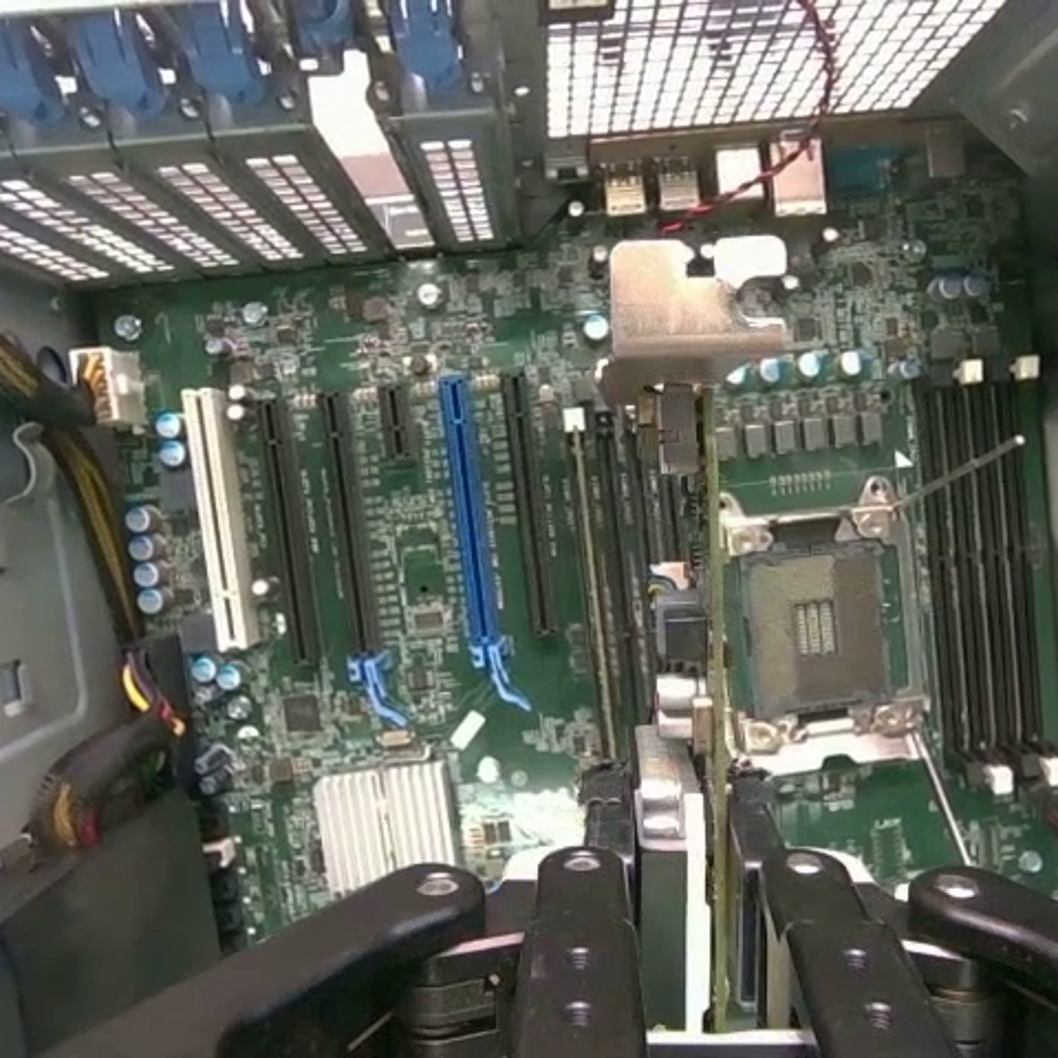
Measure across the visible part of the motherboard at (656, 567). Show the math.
Real span ~ 31.4 cm
Edge pixels: (152, 627), (1043, 522)
Apparent span = sqrt((1043 - 152)**2 + (627 - 522)**2) = 897 px
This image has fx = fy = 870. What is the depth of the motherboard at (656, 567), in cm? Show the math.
Distance from the camera = focal length * real span / apparent span = 870 * 31.4 / 897 = 30.5 cm
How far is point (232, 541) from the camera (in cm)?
28.2
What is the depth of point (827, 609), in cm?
30.8
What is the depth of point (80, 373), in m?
0.259
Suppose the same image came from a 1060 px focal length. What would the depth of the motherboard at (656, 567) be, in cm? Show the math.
Distance from the camera = focal length * real span / apparent span = 1060 * 31.4 / 897 = 37.1 cm
